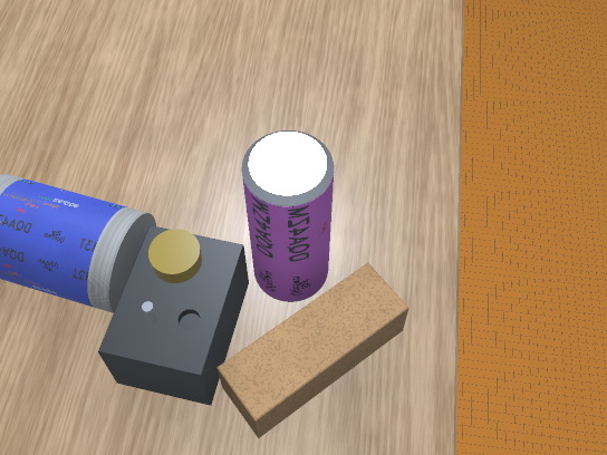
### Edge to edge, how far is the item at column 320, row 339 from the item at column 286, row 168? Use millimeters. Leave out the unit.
15

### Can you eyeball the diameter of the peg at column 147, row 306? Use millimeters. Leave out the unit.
7

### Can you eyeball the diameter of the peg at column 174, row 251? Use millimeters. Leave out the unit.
32

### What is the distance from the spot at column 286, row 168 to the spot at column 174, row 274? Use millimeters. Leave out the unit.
102

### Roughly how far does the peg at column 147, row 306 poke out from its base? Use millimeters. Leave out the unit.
18

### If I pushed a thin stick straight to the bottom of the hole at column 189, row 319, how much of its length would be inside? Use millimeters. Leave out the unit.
6

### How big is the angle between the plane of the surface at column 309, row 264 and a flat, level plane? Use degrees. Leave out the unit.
90

